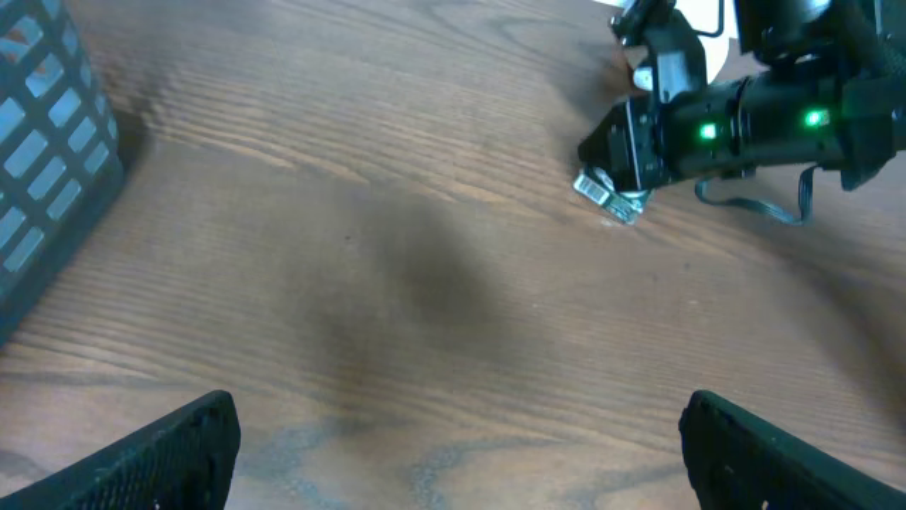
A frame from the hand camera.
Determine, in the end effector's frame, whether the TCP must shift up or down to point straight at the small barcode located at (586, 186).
Down.
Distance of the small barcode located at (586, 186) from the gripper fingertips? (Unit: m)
0.360 meters.
